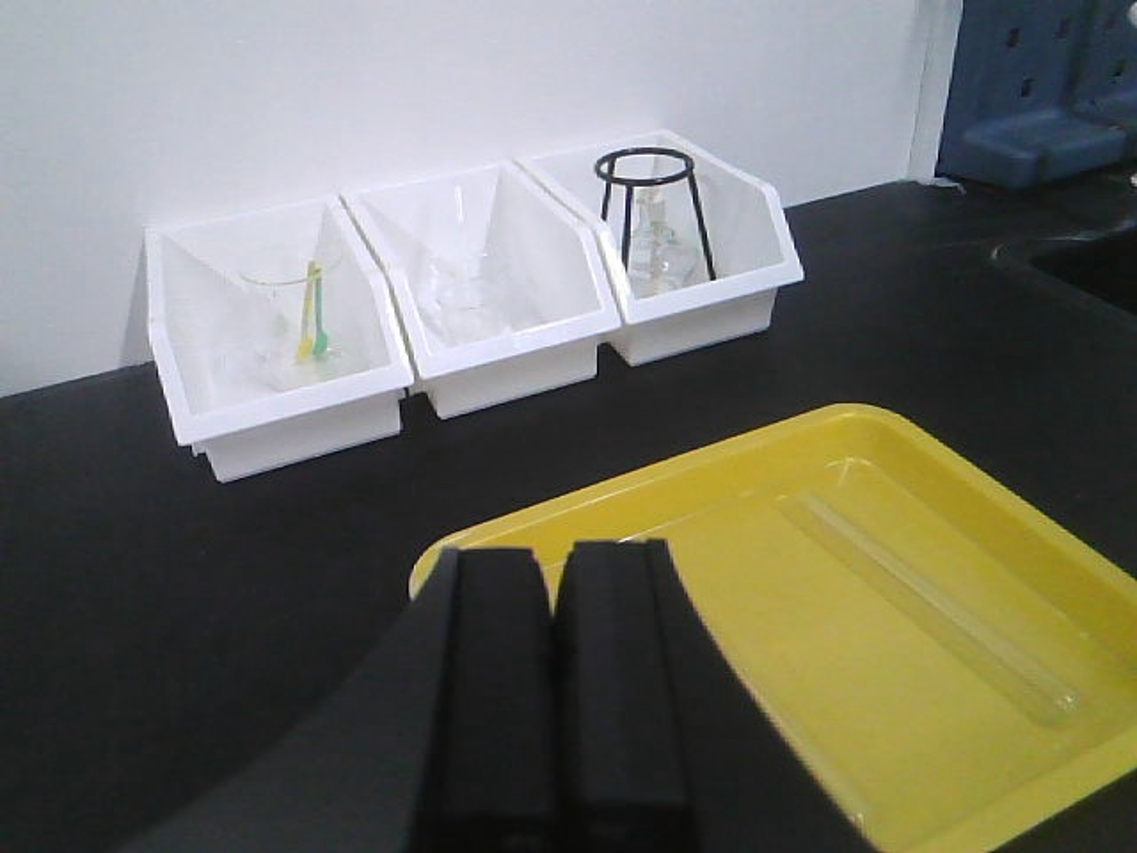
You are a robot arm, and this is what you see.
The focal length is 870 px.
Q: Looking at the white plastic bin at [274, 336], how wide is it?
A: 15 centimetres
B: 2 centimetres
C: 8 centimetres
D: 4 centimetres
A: A
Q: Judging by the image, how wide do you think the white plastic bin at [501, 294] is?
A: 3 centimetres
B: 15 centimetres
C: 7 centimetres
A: B
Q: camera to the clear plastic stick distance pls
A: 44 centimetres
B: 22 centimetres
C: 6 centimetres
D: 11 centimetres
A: A
